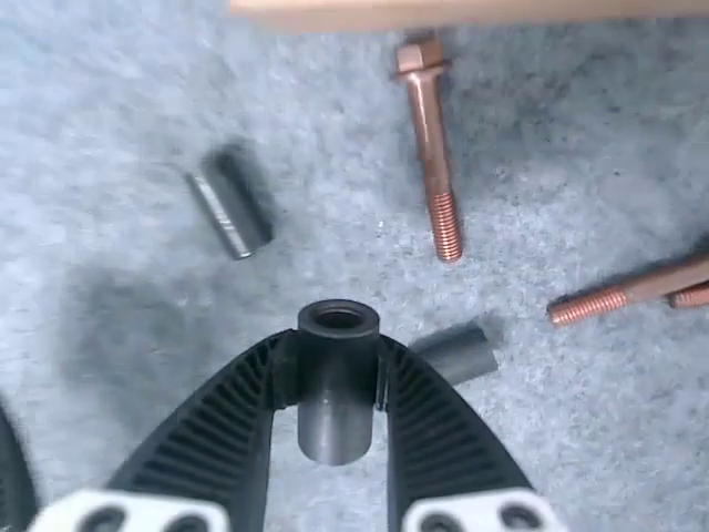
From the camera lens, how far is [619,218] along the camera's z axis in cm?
18.4

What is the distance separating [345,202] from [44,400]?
16.3 cm

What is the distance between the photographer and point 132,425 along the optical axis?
0.740ft

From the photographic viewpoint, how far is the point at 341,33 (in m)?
0.16

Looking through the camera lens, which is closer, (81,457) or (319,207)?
(319,207)

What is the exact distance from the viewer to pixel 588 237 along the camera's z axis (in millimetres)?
187

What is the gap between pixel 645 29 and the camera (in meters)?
0.16

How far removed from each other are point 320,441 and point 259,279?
9.0 centimetres

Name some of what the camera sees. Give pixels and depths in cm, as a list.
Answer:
- black sleeve (336, 416): 11.7 cm
- copper bolt (431, 150): 16.6 cm

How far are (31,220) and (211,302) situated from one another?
7.3 cm

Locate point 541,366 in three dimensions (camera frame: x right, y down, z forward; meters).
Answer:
(0.073, 0.042, 0.208)

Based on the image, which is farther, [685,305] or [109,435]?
[109,435]

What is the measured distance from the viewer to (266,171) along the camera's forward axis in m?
0.18

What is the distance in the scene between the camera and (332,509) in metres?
0.24

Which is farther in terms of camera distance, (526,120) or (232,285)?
(232,285)

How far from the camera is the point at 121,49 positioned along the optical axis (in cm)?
16.7

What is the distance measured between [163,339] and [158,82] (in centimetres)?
10.2

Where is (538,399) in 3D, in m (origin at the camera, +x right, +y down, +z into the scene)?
(0.074, 0.057, 0.214)
